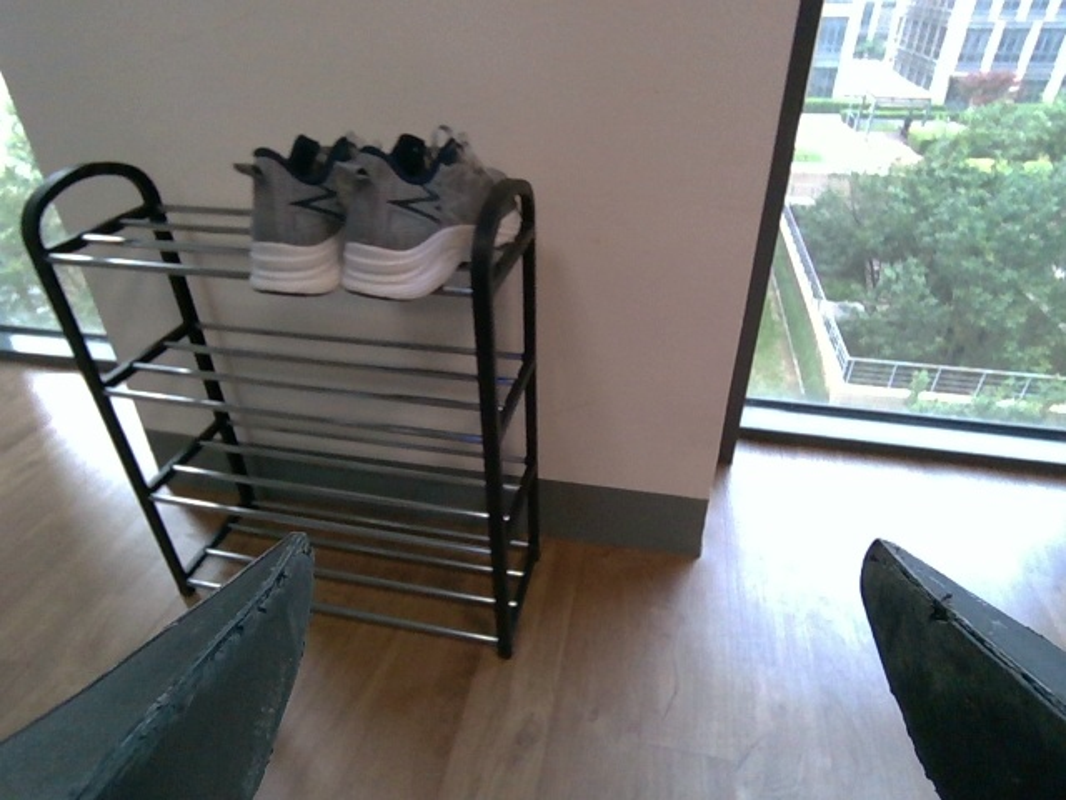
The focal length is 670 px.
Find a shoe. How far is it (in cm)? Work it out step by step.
Location: (417, 195)
Edges: (420, 139), (425, 294)
Span in pixels = sqrt((425 - 420)^2 + (294 - 139)^2) = 155 px
Actual span ≈ 13.1 cm
Distance from the camera = focal length * actual span / span in pixels = 670 * 13.1 / 155 = 56.6 cm
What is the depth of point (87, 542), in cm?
108.6
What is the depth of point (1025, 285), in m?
1.07
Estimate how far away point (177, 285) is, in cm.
86.0
